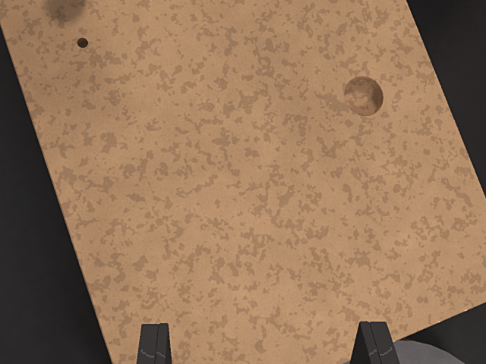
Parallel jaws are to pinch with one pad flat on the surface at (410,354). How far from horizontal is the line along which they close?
90 deg.
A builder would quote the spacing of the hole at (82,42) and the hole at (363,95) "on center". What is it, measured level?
12 cm.
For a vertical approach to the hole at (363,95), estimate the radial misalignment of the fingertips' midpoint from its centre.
11 cm.
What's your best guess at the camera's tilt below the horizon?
75 deg.
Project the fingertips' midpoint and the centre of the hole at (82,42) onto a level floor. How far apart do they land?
12 cm.
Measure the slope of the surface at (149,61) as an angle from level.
0 deg.
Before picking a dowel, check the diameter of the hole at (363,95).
2 cm.
